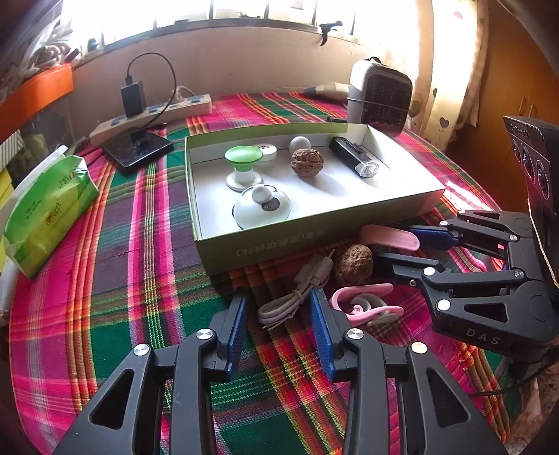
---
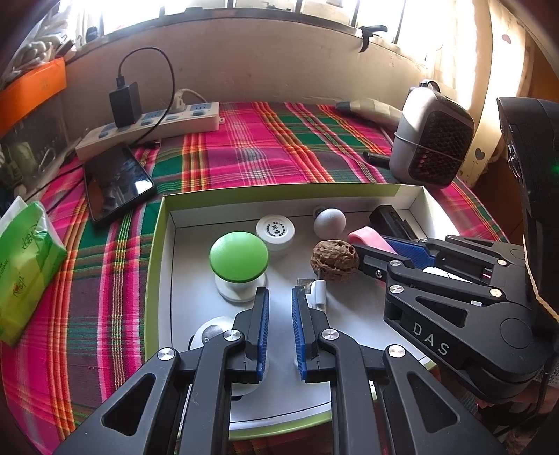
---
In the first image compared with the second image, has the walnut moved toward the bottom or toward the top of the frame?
toward the top
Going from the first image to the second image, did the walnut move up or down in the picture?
down
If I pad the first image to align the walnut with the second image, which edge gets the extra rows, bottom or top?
top
